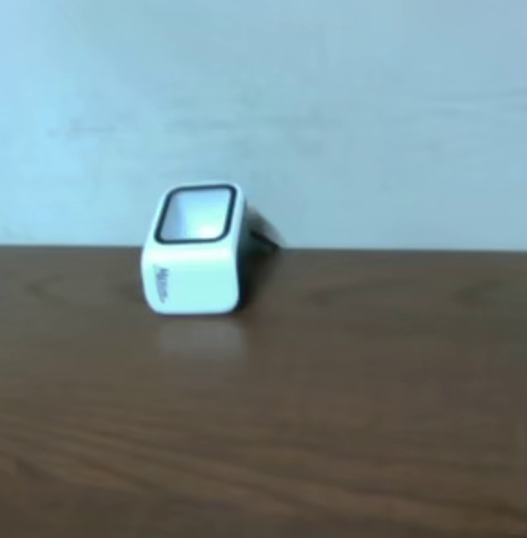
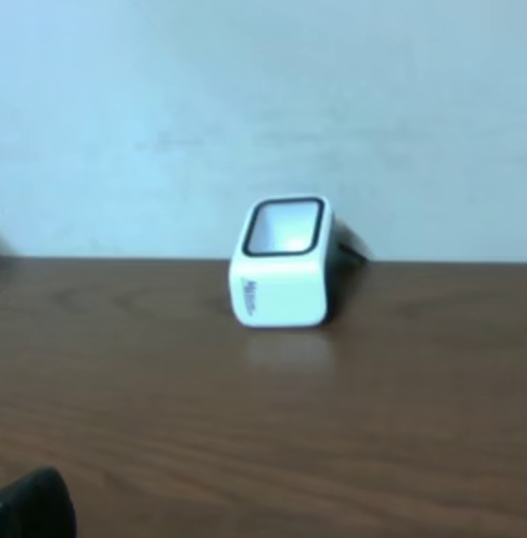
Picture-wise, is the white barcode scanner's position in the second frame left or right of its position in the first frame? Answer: right
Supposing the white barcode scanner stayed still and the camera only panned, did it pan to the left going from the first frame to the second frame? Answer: yes
